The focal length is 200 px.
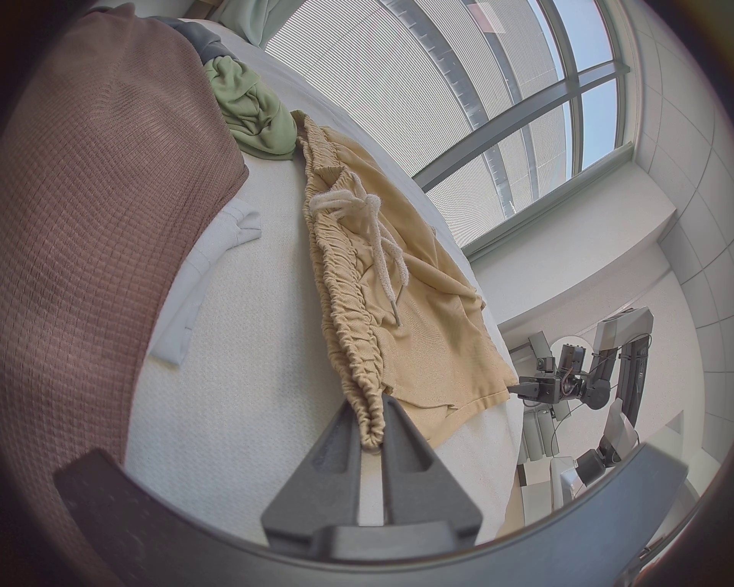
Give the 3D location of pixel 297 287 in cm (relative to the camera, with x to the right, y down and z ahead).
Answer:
(-3.8, -0.4, 10.5)

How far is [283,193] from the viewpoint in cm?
13.2

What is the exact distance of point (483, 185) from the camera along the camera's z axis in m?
1.35

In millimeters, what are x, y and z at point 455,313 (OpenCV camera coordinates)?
(114, 24, 239)

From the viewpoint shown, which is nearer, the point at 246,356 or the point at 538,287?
the point at 246,356

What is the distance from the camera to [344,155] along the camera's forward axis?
168 millimetres

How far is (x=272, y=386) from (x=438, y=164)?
1.58m

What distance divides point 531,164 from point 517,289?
1155mm

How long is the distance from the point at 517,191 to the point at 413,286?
2.01m

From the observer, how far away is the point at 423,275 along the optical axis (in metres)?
0.22

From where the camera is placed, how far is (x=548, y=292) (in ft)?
4.81

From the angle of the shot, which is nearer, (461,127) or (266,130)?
(266,130)

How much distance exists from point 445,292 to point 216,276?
243mm

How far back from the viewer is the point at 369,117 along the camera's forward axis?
905 millimetres

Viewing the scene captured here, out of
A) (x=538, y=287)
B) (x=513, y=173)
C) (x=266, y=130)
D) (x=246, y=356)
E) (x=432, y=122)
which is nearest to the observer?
(x=246, y=356)

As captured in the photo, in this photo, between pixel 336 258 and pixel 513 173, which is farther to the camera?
pixel 513 173

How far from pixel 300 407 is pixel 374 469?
5.6 cm

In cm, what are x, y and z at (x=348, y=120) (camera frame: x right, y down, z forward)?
(-7.1, -66.1, 59.8)

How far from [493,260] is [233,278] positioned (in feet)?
7.33

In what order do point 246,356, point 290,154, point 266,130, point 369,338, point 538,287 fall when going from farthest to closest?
point 538,287, point 290,154, point 266,130, point 369,338, point 246,356

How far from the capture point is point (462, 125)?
3.257 ft

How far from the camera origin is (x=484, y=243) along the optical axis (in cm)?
180.2

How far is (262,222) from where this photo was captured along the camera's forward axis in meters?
0.10
